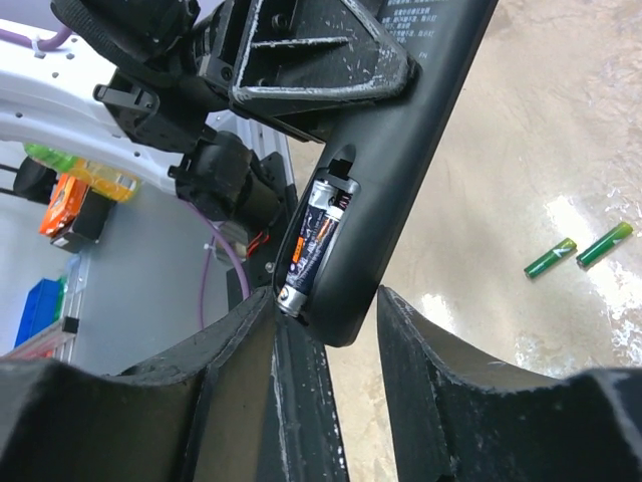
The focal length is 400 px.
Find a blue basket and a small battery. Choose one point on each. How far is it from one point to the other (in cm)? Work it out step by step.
Blue basket: pixel (34, 315), depth ≈ 164.1 cm
Small battery: pixel (299, 280), depth ≈ 14.6 cm
Difference across the image ≈ 125.9 cm
Depth difference = 164.1 − 14.6 = 149.5 cm
Distance = √(difference across the image² + depth difference²) = √(125.9² + 149.5²) = 195.5 cm
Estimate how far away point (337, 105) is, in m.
0.152
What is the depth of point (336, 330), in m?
0.143
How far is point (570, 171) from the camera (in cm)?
34.2
